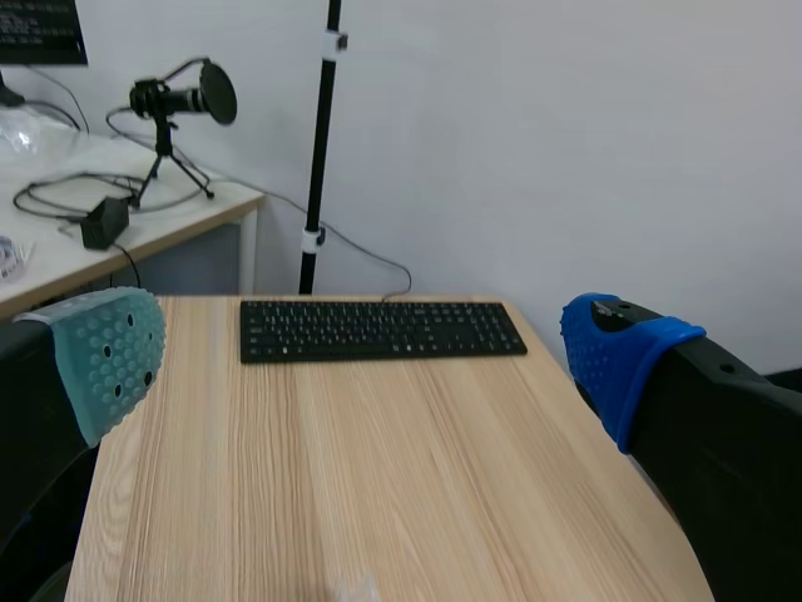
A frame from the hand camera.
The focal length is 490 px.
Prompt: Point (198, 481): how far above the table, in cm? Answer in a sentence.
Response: Its height is 0 cm.

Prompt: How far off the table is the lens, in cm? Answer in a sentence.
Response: It's 45 cm up.

